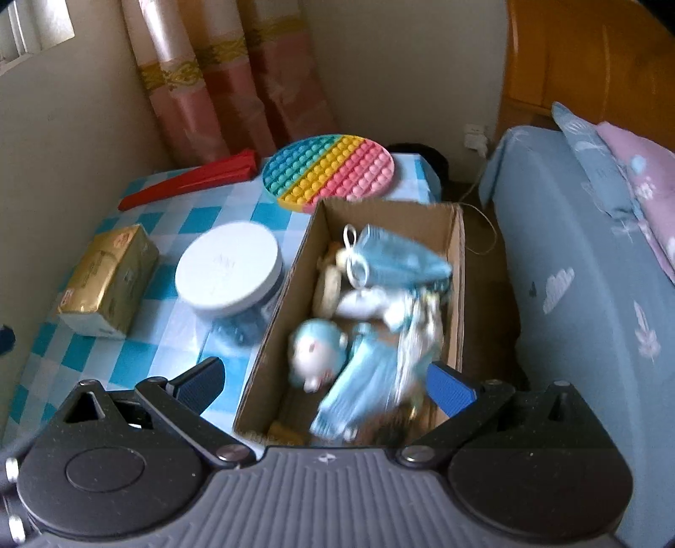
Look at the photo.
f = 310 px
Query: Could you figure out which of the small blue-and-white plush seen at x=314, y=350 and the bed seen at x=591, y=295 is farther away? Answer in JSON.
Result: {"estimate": "bed"}
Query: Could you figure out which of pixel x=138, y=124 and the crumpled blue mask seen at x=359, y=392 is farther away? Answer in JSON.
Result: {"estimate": "pixel x=138, y=124"}
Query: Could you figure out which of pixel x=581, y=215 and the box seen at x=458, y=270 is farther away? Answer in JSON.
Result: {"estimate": "pixel x=581, y=215"}
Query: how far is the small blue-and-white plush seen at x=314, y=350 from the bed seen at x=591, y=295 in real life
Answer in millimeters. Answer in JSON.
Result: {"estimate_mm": 527}
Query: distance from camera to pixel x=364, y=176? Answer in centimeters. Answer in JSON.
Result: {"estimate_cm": 41.9}
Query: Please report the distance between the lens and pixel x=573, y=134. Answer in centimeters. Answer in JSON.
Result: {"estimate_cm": 60.7}
